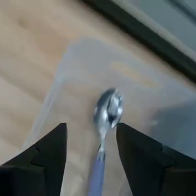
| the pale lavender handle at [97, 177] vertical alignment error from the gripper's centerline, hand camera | down 10.4 cm |
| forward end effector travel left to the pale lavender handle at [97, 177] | 6.7 cm |
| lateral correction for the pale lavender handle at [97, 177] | right 1.2 cm |
